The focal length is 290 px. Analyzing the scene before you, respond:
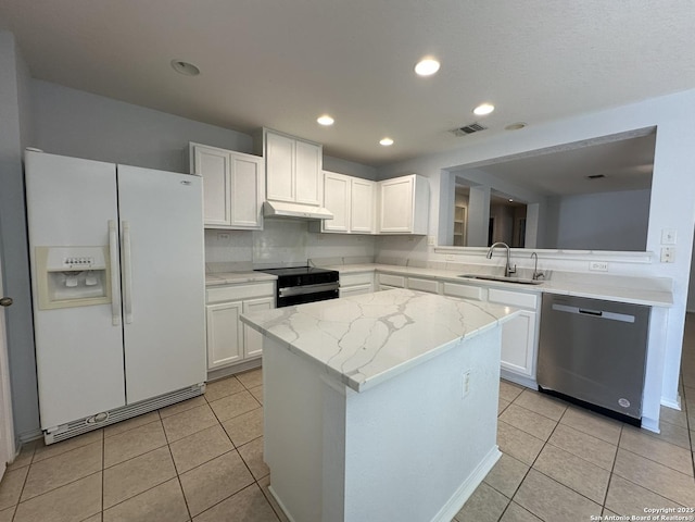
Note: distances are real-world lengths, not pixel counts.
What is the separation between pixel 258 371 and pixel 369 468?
6.93 feet

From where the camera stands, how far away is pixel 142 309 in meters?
2.00

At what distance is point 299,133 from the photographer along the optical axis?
120 inches

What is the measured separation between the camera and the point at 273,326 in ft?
3.99

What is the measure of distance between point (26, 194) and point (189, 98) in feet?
4.25

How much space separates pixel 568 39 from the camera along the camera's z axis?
156 centimetres

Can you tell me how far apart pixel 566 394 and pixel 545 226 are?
5.38 m

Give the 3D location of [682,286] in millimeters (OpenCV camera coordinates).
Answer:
(2455, 187, 2090)

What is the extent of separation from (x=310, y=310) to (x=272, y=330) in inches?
14.7

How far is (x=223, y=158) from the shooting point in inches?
106

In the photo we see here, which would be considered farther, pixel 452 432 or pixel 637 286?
pixel 637 286

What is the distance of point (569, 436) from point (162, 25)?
137 inches

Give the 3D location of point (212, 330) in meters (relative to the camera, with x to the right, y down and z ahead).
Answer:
(-1.17, 0.60, 2.47)

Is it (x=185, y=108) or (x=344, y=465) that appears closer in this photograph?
(x=344, y=465)

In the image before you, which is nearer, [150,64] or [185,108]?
[150,64]

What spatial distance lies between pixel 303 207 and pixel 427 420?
2593mm

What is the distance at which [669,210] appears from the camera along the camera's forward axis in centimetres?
216

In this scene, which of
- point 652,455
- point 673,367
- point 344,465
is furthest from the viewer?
point 673,367

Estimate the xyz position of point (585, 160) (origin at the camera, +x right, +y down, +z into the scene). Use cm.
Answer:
(309, -130, 370)

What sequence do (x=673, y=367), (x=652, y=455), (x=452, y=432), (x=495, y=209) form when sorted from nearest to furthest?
(x=452, y=432) < (x=652, y=455) < (x=673, y=367) < (x=495, y=209)

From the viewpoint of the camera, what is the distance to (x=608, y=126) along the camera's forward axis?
239 cm

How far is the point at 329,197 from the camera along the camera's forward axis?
357cm

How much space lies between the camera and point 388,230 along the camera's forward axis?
395cm
